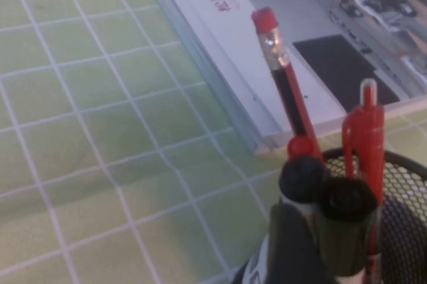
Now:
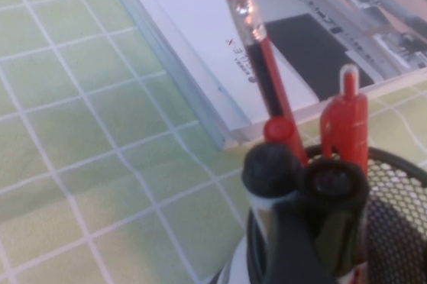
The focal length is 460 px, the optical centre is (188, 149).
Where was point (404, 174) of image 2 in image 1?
[418, 177]
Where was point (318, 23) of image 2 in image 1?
[350, 43]
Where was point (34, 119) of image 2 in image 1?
[88, 118]
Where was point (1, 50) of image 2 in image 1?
[61, 56]
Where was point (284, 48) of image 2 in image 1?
[316, 65]
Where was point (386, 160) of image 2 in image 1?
[404, 165]
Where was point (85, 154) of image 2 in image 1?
[132, 151]
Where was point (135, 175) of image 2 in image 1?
[175, 173]
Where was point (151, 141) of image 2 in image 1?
[190, 143]
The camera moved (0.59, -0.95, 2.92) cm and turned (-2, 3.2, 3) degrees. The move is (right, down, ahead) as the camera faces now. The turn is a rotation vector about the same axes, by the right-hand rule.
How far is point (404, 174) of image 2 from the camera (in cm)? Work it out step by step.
Match in image 1: (418, 177)
Lens distortion: small
Without the rotation = (418, 177) rotated by (2, -3.2, -3) degrees = (387, 149)
Disparity in y = 149 - 174 = -25 px
Pixels from centre = 149 - 149 = 0 px
Depth = (focal length * move down - pixels from centre * move ahead) / disparity = (460 * (-0.95) - 0 * 2.92) / (-25) = (-437 - 0) / (-25) = -437 / (-25) = 17.5 cm
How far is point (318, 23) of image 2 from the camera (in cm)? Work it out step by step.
Match in image 1: (350, 43)
Lens distortion: small
Without the rotation = (350, 43) rotated by (2, -3.2, -3) degrees = (317, 20)
Disparity in y = 20 - 23 = -3 px, too small to triangulate
Depth by eye ≈ 34.5 cm
